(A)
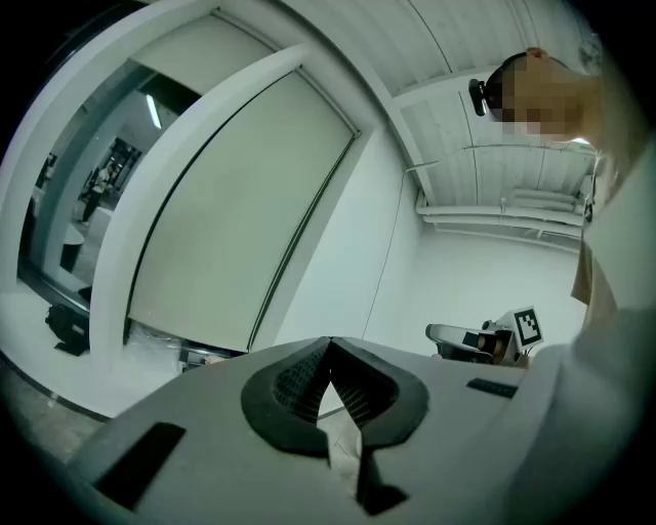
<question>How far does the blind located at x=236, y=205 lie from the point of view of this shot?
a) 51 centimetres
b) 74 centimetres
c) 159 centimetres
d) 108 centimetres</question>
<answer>b</answer>
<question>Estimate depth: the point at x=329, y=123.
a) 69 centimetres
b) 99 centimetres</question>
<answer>b</answer>
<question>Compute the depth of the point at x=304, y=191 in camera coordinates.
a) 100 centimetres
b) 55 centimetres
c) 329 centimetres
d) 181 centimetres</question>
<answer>a</answer>
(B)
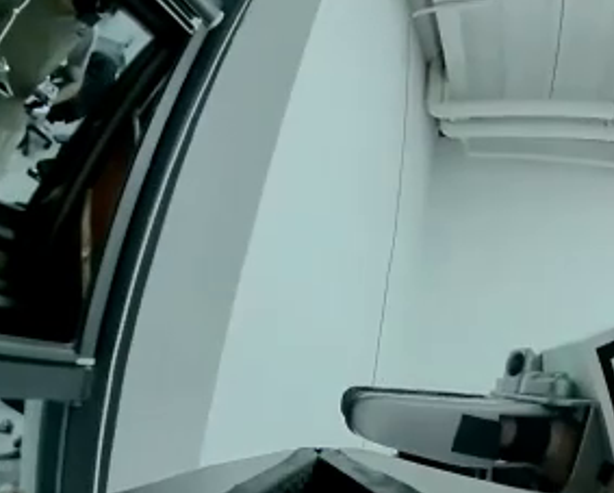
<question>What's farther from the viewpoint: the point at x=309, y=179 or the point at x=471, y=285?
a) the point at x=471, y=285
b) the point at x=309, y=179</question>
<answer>a</answer>
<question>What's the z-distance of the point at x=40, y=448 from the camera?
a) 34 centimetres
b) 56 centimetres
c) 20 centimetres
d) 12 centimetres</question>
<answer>b</answer>
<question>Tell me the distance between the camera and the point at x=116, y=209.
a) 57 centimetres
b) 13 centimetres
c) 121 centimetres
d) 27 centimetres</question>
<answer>a</answer>
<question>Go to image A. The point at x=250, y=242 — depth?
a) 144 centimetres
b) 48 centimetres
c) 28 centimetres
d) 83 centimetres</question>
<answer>d</answer>
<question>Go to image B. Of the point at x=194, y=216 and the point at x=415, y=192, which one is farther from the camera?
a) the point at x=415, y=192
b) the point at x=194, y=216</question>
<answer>a</answer>
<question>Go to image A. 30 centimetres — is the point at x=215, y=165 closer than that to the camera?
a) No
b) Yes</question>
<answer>a</answer>
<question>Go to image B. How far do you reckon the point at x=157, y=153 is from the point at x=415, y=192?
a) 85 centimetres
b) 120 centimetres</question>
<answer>b</answer>
